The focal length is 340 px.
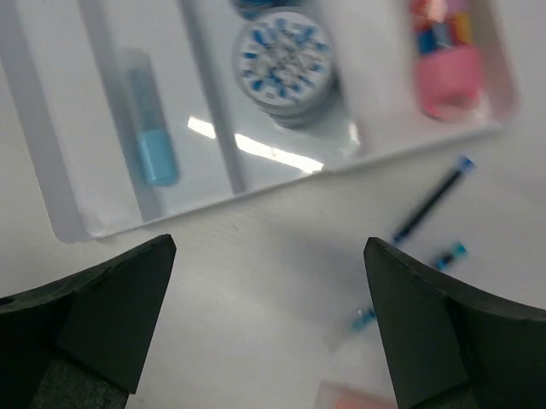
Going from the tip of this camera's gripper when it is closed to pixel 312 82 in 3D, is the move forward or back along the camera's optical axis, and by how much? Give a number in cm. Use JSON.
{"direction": "forward", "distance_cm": 5.0}

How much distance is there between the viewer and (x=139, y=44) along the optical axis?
28.4 cm

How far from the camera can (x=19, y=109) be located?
1.003 ft

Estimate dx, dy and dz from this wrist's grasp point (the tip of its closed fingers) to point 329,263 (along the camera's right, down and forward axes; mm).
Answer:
(47, 32, 130)

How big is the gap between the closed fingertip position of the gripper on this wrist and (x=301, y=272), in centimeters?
14.1

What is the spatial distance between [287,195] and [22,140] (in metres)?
0.252

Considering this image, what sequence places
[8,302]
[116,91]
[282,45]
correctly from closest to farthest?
[8,302]
[282,45]
[116,91]

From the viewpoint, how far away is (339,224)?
0.276 metres

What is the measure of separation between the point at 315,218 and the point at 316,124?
77 millimetres

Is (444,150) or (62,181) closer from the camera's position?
(444,150)

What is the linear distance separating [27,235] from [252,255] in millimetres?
218

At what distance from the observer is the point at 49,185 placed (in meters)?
0.301

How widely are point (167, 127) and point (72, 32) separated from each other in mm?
122

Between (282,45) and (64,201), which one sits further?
(64,201)

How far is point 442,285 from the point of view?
0.090 metres

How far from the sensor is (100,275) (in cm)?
9.7

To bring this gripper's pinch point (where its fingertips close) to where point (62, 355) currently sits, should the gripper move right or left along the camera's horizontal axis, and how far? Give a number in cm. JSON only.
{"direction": "left", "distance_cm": 4.4}

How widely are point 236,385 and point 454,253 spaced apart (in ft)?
0.718

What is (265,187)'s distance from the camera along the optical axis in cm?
27.8

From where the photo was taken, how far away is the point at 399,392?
0.349ft

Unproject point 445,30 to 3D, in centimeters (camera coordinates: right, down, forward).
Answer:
(11.1, -11.6, 22.3)

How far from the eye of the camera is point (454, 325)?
2.84 inches

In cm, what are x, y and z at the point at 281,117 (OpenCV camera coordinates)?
(0.0, -5.7, 22.5)

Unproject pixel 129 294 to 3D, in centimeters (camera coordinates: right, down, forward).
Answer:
(-4.9, 3.0, 10.9)

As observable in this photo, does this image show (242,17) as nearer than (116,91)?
Yes

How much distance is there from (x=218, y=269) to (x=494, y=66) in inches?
10.12

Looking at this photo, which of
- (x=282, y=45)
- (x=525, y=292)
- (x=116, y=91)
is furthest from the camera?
(x=116, y=91)
